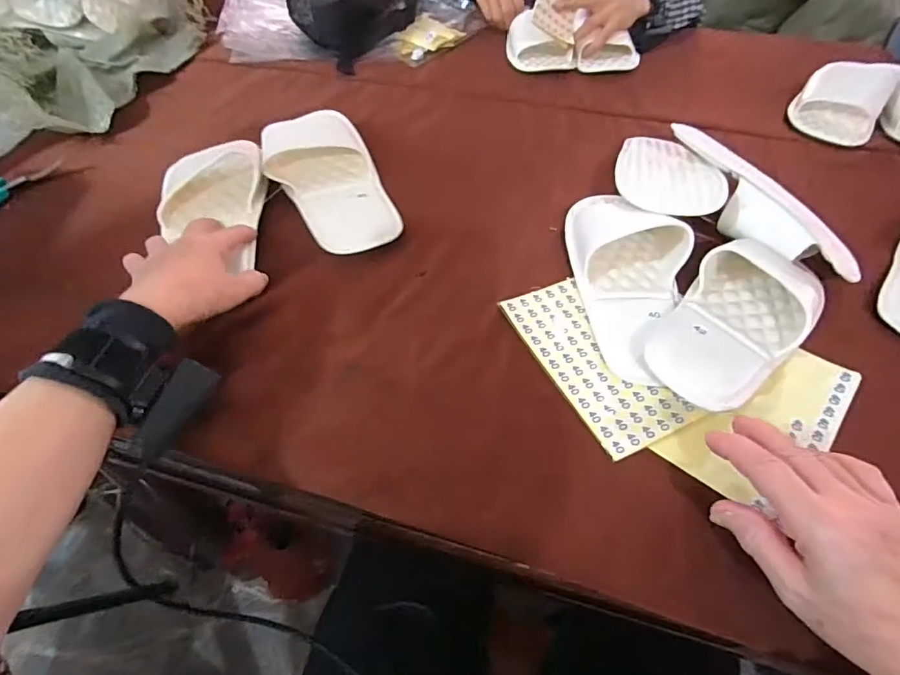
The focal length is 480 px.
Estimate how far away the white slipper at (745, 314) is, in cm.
40.0
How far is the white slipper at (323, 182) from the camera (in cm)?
52.7
